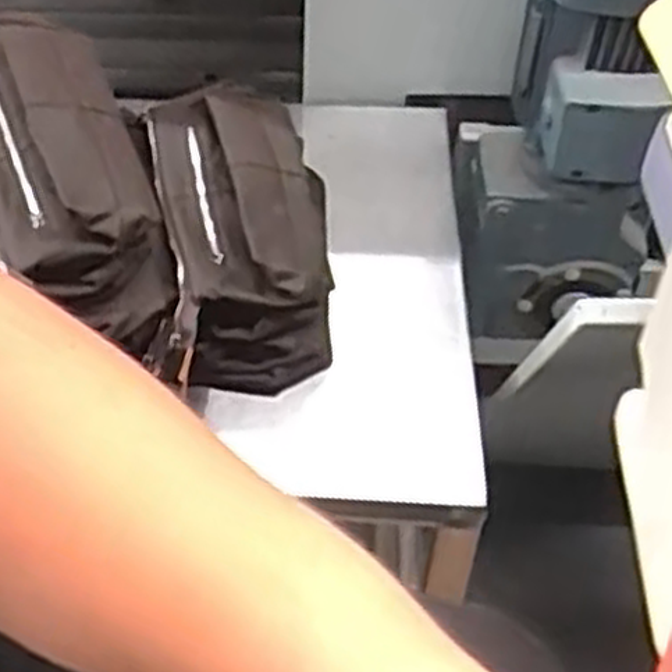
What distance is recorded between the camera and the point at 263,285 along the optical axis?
2.568ft

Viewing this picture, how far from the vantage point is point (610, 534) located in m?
1.307

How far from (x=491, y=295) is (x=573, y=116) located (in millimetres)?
290

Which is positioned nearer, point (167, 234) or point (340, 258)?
point (167, 234)

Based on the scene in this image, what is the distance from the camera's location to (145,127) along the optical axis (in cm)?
92.7

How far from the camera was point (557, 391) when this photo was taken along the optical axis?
1.143m

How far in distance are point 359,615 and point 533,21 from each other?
721mm

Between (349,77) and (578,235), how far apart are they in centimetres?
32.4

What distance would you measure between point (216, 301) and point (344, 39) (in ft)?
1.586

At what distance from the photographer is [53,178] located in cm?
74.7

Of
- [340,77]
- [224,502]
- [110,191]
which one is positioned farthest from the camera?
[340,77]

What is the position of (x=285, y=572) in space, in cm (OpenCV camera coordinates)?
(-1.4, 6.3, 28.6)

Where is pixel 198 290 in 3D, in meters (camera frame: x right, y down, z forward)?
(-0.104, -0.035, 0.783)

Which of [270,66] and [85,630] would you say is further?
[270,66]

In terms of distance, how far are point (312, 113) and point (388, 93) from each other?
0.354 ft

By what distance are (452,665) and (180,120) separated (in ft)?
2.317

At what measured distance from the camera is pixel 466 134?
1.143 m

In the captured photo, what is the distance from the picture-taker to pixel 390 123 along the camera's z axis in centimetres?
108.6

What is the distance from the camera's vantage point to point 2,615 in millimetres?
340

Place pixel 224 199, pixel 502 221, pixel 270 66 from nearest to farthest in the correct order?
1. pixel 224 199
2. pixel 502 221
3. pixel 270 66

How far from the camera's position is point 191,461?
12.55 inches

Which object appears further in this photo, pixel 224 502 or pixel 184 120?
pixel 184 120

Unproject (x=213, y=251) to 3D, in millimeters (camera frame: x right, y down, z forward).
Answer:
(-97, -67, 824)
